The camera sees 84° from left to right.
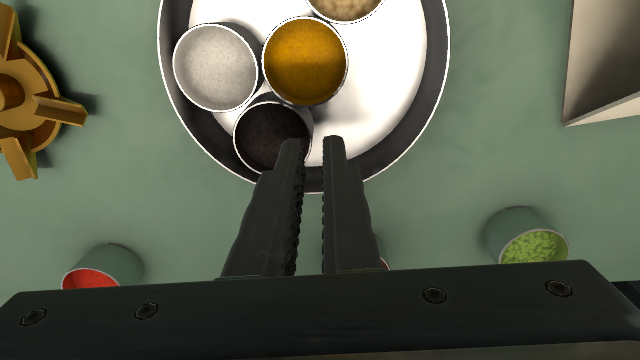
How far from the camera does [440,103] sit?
0.286 metres

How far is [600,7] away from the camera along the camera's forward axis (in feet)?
0.828

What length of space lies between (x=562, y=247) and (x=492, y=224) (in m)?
0.057

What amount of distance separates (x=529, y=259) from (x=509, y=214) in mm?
44

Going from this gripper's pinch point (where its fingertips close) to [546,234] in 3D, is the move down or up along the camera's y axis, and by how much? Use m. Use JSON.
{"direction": "down", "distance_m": 0.061}

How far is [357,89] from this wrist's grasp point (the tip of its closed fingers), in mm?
97

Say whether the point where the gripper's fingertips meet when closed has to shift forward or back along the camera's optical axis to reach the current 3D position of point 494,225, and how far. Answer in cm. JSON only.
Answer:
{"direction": "forward", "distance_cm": 11.3}

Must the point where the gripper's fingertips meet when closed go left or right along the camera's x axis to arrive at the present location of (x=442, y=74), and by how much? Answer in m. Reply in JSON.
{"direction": "right", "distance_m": 0.082}

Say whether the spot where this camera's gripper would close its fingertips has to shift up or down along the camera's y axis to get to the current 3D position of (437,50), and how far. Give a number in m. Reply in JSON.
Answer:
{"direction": "up", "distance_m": 0.073}

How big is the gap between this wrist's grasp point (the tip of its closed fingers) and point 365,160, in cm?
8.6

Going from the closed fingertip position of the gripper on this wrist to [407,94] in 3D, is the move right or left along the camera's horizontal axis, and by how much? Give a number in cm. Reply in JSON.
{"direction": "right", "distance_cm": 7.2}

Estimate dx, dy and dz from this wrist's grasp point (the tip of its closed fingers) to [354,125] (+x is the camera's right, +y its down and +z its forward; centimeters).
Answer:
(3.2, -3.1, 8.3)

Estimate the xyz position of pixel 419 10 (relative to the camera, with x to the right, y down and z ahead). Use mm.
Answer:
(71, -121, 254)

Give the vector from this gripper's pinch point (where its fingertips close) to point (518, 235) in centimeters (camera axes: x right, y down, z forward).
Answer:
(16.7, 6.0, 8.5)

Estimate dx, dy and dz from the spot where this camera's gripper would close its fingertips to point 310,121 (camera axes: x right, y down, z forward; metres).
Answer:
(-0.004, -0.030, 0.059)

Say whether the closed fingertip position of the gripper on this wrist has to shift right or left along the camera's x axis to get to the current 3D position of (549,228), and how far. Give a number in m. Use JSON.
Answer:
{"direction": "right", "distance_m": 0.191}

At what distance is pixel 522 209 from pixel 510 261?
4.8 centimetres

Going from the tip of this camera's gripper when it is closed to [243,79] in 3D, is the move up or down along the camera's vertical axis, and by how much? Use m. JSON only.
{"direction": "up", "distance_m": 0.057}

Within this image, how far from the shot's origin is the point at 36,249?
13.98 inches

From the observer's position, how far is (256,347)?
0.063 metres
